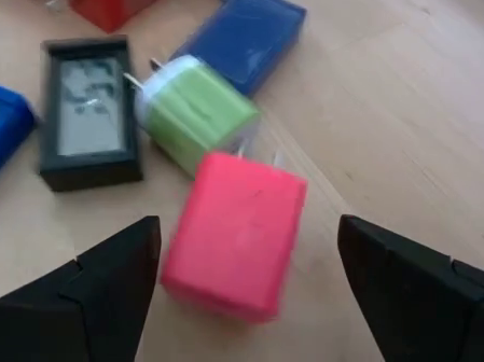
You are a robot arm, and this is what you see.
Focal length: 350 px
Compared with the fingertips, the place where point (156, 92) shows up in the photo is higher.
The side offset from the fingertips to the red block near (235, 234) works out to 0.5cm left.
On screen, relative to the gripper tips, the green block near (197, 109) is higher.
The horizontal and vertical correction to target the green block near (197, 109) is 1.6cm left and 3.4cm up.
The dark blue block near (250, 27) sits 8.8cm from the gripper's fingertips.
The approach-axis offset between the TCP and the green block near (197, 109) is 1.6cm.
